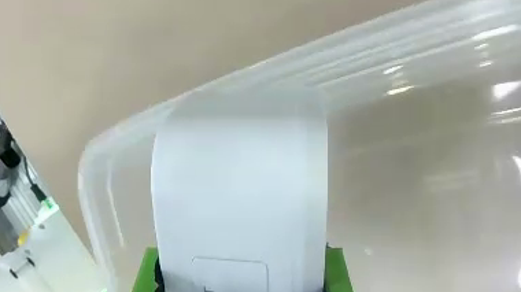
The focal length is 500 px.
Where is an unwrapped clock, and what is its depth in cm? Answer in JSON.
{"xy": [236, 248], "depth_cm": 12.3}
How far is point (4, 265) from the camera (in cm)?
60.4
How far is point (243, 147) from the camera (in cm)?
11.8
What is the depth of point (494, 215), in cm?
23.8
